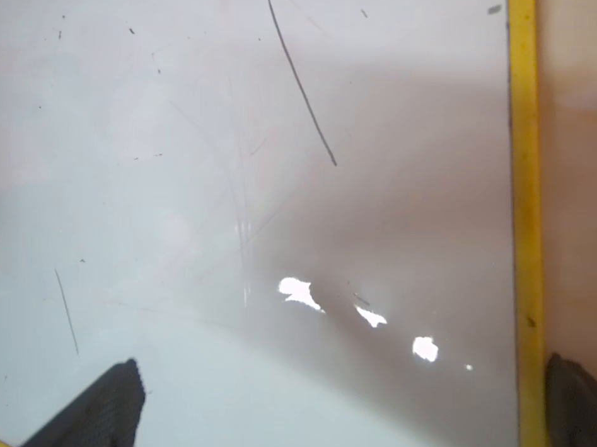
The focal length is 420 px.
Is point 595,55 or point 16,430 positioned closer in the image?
point 595,55

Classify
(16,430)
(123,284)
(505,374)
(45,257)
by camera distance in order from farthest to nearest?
(16,430), (45,257), (123,284), (505,374)

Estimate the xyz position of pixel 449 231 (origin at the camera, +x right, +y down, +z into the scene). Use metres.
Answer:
(0.038, 0.002, 0.104)

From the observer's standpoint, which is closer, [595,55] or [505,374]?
[595,55]

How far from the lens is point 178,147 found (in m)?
0.145

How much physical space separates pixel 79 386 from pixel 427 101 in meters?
0.174

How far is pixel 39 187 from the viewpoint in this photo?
18.9 cm

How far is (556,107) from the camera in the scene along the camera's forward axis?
87 mm

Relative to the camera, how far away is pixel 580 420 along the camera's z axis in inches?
3.17

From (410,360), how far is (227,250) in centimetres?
6.3

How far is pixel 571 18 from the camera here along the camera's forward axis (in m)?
0.082

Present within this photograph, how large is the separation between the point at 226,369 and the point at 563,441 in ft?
0.319

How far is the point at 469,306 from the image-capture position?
10.4cm

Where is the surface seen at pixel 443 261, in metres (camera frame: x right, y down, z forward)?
(0.037, 0.008, 0.106)

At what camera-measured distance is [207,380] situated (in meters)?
0.154

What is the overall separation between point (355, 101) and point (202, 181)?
0.193 feet

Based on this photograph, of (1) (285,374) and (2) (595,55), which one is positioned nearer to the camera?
(2) (595,55)

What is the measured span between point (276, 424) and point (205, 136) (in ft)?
0.284

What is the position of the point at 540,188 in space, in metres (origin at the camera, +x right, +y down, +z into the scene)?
(0.055, -0.007, 0.091)

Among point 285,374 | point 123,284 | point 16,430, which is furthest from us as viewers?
point 16,430

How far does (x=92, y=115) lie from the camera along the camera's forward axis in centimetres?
16.6

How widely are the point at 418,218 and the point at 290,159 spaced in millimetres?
40

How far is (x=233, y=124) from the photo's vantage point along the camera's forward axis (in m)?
0.132
